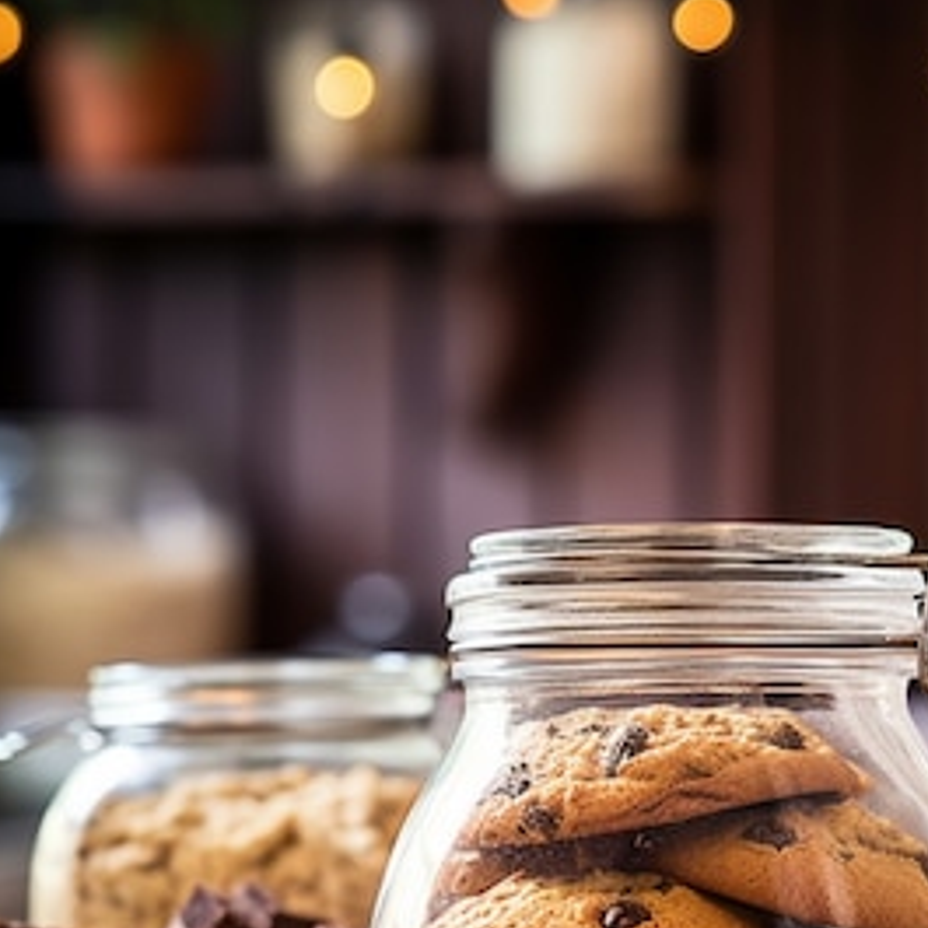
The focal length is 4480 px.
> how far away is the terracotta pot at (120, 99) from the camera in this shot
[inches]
It's about 113.1 inches away.
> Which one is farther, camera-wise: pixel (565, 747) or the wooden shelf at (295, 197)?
The wooden shelf at (295, 197), by depth.
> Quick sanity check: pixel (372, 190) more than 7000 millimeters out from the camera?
No
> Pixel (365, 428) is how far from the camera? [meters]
Roughly 3.019 meters.
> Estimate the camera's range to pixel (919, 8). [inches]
It's about 111.0 inches away.
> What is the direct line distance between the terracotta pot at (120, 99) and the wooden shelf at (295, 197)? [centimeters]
Just about 12.8 centimeters.
